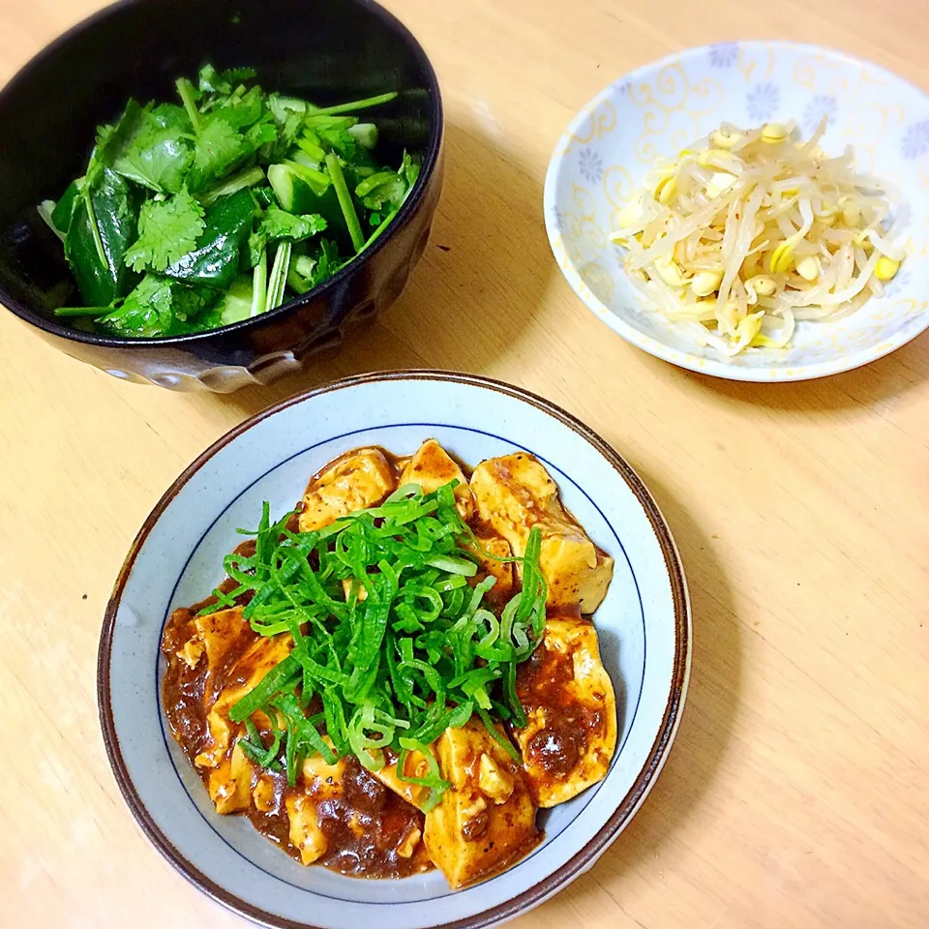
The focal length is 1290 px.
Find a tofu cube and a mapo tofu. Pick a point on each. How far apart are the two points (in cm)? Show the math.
Tofu cube: pixel (565, 713), depth ≈ 33.4 cm
Mapo tofu: pixel (399, 668), depth ≈ 33.7 cm
Offset in the image plane ≈ 4.4 cm
Depth offset = 33.7 - 33.4 = 0.3 cm
Distance = √(offset in the image plane² + depth offset²) = √(4.4² + 0.3²) = 4.4 cm
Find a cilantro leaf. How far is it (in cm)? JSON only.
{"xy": [155, 308], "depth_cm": 36.6}
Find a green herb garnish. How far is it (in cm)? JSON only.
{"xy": [222, 204], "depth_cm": 37.8}
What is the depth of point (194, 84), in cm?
41.7
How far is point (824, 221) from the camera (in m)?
0.398
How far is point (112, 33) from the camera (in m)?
0.392
